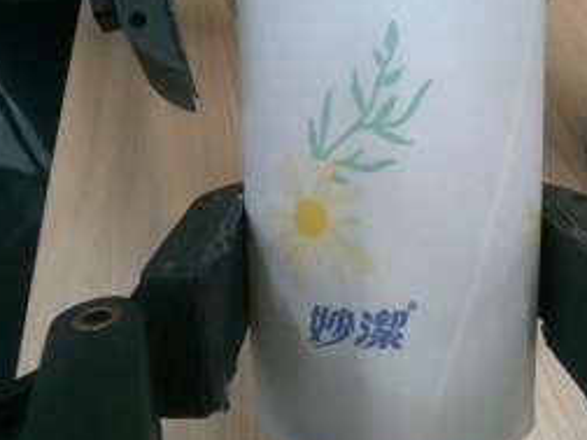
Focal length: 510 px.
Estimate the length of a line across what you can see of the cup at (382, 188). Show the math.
Physical size ≈ 4.9 cm
Endpoints: (245, 188), (541, 188)
Size in the image = 541 - 245 = 296 px
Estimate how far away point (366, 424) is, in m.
0.077
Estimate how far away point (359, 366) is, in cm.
7.7
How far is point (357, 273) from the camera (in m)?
0.075
